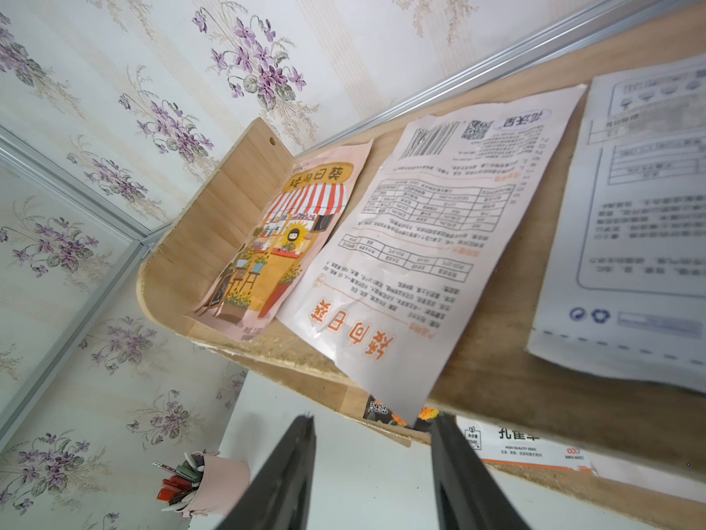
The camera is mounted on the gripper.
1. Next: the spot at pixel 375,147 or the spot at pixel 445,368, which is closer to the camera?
the spot at pixel 445,368
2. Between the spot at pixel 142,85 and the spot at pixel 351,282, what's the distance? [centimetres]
approximately 49.6 centimetres
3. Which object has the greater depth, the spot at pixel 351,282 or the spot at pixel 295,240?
the spot at pixel 295,240
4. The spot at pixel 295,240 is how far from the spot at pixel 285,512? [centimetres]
approximately 17.1 centimetres
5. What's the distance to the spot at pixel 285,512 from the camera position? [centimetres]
approximately 7.4 centimetres
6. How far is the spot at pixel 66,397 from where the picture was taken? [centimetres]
approximately 61.9 centimetres
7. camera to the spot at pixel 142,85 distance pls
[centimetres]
approximately 45.5 centimetres
